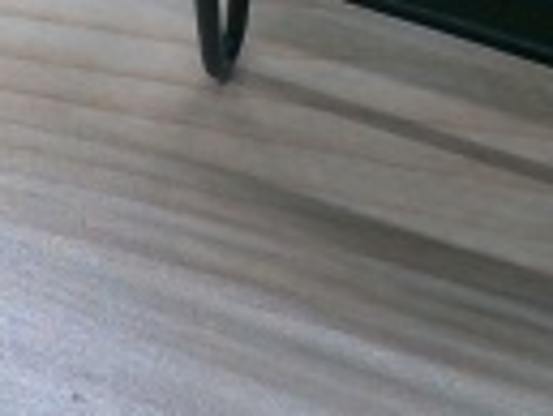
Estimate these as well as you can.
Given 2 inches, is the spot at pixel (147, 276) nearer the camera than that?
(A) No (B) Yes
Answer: A
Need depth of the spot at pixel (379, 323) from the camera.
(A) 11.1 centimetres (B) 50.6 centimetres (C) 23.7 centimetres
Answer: A
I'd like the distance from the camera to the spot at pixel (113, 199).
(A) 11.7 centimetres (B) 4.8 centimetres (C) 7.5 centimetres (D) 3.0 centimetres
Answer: A
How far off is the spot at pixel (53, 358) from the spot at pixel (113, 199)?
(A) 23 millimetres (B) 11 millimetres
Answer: A
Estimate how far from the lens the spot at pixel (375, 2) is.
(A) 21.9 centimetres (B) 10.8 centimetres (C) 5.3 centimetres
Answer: B
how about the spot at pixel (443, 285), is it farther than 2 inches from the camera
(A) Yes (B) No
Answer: A
